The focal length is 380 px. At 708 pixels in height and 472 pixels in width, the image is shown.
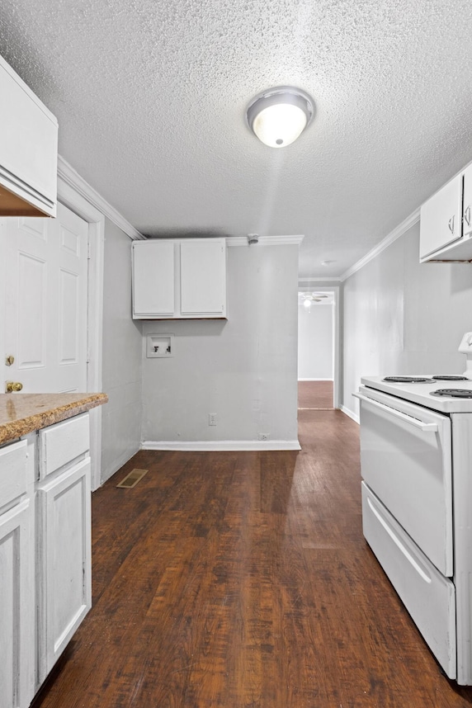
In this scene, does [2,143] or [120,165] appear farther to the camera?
[120,165]

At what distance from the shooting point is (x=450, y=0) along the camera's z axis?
125 centimetres

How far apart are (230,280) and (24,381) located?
2.58m

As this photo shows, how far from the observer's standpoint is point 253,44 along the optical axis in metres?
1.46

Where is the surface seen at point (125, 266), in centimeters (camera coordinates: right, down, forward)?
(-112, -89, 388)

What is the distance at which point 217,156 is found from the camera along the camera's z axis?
7.86 ft

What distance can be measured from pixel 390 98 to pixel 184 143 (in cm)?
114

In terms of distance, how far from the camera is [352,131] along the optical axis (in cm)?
208

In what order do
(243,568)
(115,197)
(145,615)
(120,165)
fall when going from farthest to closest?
1. (115,197)
2. (120,165)
3. (243,568)
4. (145,615)

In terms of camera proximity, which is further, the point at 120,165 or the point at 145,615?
the point at 120,165

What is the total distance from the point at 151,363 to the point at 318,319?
7112 mm

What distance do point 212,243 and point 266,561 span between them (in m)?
2.98

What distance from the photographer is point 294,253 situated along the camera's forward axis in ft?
14.0

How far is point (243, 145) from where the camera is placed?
7.39ft

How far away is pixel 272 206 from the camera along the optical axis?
3296mm

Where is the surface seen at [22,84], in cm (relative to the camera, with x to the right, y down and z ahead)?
(-82, -103, 145)

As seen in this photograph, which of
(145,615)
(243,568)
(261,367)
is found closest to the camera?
(145,615)

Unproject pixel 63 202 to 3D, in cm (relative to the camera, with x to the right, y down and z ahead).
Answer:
(-121, -107, 270)

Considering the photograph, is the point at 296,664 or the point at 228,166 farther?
the point at 228,166

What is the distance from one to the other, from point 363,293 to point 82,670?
16.4 ft

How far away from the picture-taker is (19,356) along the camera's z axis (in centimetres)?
216

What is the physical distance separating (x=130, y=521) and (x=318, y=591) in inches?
52.1

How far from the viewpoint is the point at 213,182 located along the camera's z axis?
280cm
